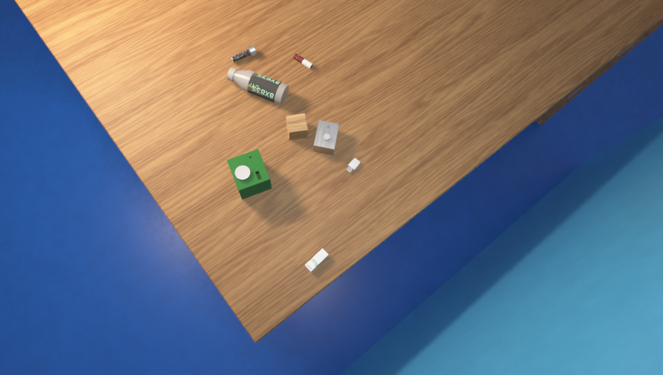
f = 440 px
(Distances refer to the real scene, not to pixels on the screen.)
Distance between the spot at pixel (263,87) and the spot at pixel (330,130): 18.0 cm
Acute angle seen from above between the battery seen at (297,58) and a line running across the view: 34°
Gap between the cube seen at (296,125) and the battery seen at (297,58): 14.0 cm
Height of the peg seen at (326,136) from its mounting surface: 0.8 cm
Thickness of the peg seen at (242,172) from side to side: 3.1 cm
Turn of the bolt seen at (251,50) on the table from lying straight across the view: 31°
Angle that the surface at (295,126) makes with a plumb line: 90°
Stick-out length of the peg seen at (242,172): 0.6 cm
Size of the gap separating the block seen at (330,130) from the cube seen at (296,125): 1.8 cm
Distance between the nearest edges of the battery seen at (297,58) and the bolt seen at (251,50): 8.7 cm
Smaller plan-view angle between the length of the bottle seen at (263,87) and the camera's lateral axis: 22°
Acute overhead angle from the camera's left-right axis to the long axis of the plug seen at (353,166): 51°
